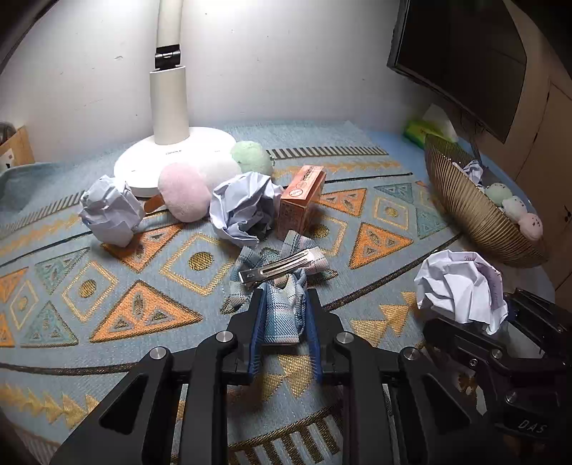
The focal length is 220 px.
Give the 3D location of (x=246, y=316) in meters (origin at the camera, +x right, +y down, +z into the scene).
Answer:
(-0.016, 0.035, 0.093)

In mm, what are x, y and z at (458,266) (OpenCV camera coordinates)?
(101, 16, 97)

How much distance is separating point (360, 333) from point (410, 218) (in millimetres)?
157

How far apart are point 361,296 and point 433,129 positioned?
1.679 ft

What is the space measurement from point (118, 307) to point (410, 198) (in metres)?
0.326

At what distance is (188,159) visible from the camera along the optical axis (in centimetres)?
21.0

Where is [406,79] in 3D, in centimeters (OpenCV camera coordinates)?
(28.2, -36.7, 34.6)

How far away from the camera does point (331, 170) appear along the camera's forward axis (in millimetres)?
260

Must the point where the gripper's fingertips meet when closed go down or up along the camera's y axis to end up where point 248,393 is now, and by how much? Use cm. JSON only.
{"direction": "down", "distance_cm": 4.9}

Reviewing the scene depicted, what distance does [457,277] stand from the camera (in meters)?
0.095

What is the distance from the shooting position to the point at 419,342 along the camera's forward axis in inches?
4.84

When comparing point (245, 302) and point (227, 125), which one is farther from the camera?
point (227, 125)

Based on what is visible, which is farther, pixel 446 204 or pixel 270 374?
pixel 446 204

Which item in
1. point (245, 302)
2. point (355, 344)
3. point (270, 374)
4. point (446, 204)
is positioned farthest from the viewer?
point (446, 204)

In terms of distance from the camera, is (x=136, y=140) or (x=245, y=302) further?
(x=136, y=140)

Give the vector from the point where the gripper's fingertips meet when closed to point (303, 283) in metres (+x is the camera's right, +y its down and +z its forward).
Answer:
(0.012, -0.008, 0.000)

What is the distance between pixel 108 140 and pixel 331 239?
35.3 centimetres

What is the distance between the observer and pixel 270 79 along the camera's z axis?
0.284m

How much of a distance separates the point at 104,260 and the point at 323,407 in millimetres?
187

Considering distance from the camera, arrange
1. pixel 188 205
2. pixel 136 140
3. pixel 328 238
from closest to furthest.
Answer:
pixel 188 205 → pixel 328 238 → pixel 136 140

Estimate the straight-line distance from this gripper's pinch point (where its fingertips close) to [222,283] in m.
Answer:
0.042

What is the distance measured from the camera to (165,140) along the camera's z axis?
22.7cm

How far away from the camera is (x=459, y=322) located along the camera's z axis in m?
0.079

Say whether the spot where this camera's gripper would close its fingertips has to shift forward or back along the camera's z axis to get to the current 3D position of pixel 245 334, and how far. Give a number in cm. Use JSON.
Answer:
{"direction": "back", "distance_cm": 5.0}

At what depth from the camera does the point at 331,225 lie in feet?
0.628

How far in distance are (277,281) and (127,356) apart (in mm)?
109

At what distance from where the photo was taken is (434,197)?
26.5cm
